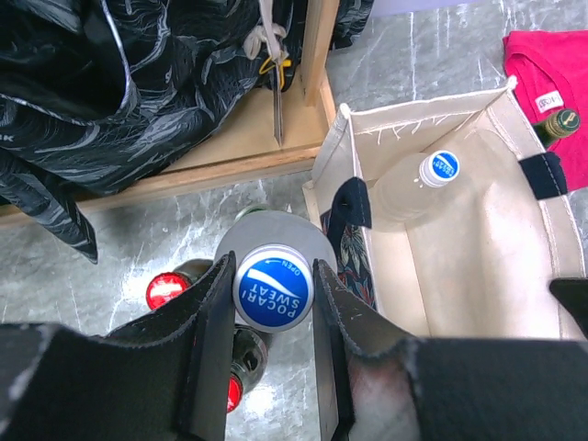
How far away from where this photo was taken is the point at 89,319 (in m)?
0.483

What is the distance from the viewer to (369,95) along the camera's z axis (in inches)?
22.17

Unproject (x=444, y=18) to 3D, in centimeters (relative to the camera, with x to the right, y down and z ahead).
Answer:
(25.3, -34.1, 59.5)

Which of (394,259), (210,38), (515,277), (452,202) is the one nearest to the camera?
(515,277)

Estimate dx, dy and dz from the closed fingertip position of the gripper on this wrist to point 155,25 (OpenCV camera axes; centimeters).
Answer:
(-8.1, -14.3, 7.7)

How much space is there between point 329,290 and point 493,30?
26.66 inches

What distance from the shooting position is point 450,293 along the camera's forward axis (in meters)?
0.449

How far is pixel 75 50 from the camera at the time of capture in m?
0.234

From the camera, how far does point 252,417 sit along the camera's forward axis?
0.227 feet

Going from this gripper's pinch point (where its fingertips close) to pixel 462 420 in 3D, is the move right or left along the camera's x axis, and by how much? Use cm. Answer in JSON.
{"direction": "right", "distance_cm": 2.0}

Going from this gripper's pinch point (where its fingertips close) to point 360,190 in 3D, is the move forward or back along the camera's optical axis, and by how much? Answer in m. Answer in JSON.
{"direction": "forward", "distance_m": 0.117}

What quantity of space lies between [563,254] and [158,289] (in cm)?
30.6

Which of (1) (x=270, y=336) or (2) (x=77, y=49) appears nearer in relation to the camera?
(1) (x=270, y=336)

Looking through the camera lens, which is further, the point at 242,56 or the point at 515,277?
the point at 242,56

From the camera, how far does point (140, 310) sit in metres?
0.488

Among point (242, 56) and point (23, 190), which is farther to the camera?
point (242, 56)

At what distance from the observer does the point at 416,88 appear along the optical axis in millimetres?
570

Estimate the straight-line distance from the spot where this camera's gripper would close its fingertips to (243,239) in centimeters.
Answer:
2.9

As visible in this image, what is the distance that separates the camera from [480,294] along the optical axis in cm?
37.0

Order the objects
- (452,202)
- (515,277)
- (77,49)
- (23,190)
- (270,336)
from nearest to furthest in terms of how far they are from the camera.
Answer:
(270,336) → (77,49) → (23,190) → (515,277) → (452,202)

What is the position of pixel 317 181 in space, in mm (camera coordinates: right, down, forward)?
(32, -53, 465)

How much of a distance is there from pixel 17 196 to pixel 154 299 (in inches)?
5.92

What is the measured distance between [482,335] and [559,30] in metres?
0.559

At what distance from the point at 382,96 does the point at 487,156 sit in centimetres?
27.4

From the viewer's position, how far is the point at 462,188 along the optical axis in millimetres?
383

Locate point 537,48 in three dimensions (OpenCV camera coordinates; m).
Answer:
(0.393, -0.281, 0.573)

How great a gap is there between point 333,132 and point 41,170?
0.244 metres
